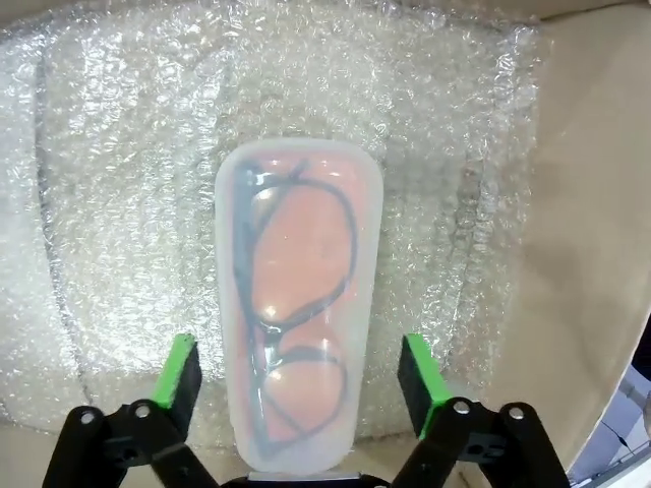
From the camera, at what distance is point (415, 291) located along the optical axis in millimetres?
170

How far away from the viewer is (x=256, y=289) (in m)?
0.142

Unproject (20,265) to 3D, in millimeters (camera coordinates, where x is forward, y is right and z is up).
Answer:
(143, -157, -7)

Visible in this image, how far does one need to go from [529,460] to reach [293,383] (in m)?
0.111

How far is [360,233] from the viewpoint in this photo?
142 millimetres

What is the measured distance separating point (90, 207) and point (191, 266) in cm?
5.5

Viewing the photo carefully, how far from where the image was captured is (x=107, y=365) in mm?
169

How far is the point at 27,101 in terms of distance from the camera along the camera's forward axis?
0.118 metres

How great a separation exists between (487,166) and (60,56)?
0.642ft

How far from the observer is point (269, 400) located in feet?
0.528

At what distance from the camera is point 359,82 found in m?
0.138

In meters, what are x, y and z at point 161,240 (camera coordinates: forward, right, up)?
(0.151, -0.073, 0.005)

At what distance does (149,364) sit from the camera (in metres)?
0.172

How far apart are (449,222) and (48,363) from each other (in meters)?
0.230

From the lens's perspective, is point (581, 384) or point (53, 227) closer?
point (581, 384)

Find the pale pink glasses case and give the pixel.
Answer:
(297, 304)

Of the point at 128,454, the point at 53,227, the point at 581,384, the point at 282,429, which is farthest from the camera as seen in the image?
the point at 282,429

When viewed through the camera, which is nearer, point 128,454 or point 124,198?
point 128,454
